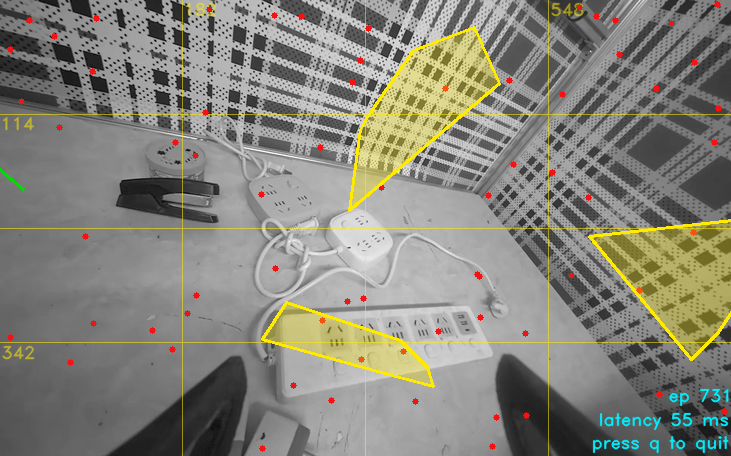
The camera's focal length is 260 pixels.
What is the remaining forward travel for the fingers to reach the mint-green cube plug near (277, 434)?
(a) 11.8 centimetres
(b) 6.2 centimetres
b
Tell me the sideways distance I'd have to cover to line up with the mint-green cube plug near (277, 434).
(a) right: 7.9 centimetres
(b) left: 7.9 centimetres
b
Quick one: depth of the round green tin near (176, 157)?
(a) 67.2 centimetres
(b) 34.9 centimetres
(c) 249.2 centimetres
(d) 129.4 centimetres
b
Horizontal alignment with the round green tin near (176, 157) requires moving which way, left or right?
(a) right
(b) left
b
